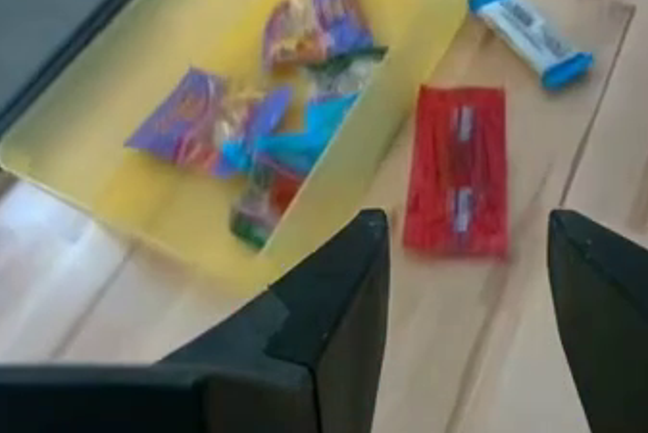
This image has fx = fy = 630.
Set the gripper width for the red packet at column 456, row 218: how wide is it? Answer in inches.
2.1 inches

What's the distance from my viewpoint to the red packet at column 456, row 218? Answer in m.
0.331 meters

